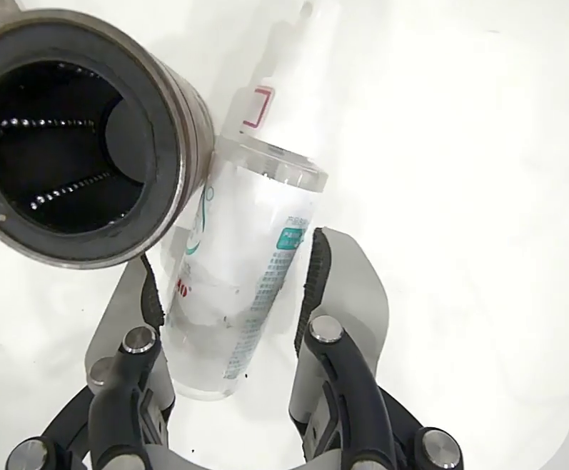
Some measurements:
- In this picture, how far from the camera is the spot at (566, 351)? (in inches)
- The depth is 7.4 in.
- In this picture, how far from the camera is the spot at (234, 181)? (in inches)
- The depth is 3.9 in.
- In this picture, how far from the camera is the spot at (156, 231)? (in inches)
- The depth is 2.8 in.
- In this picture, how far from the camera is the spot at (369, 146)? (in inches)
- The depth is 5.6 in.
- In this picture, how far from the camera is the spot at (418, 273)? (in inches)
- The depth is 6.4 in.
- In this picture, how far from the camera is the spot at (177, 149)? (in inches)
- The depth is 2.6 in.
